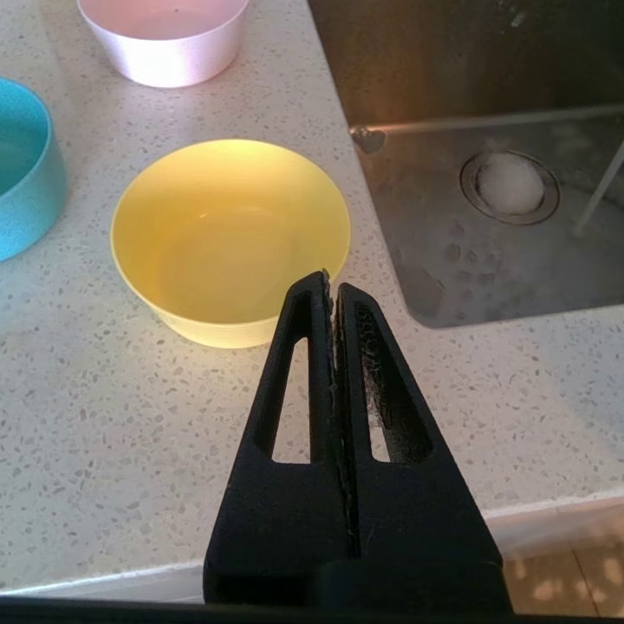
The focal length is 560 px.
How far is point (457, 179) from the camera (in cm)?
63.2
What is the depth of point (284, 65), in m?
0.415
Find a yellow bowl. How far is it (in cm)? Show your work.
Pixel: (231, 238)
Opposite edges: (151, 309), (307, 158)
Apparent span = √((307 − 151)² + (309 − 158)²) = 217 px
Actual span ≈ 12.0 cm
Depth = focal length × actual span ÷ apparent span = 560 × 12.0 ÷ 217 = 31.0 cm
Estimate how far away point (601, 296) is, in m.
0.562
